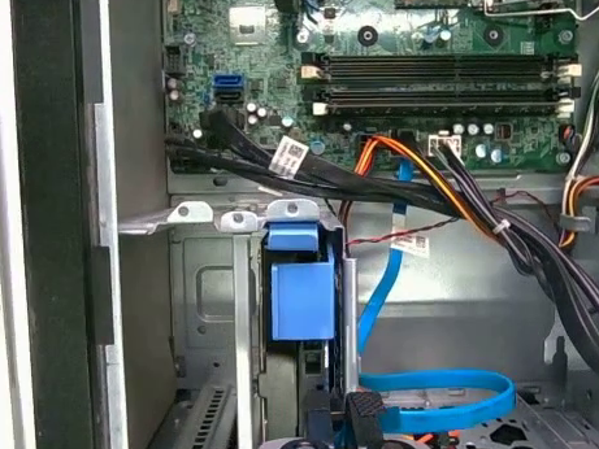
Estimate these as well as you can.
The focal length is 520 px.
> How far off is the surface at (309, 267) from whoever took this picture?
The range from the camera to the surface at (309, 267) is 17.4 centimetres.
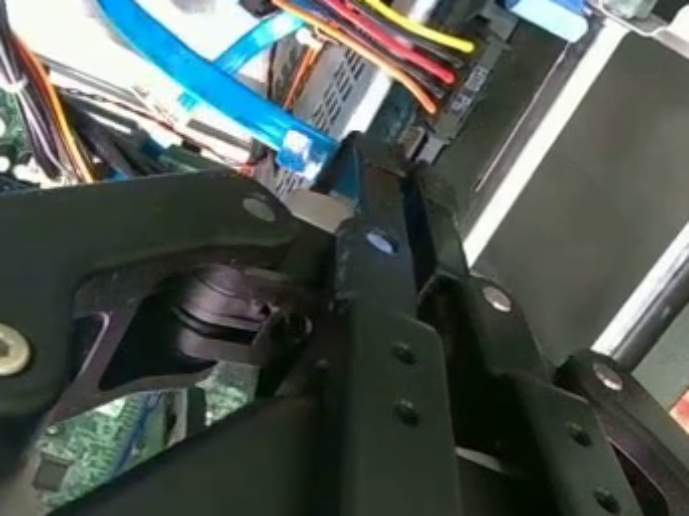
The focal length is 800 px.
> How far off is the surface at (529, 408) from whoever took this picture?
The range from the camera to the surface at (529, 408) is 9.4 centimetres.
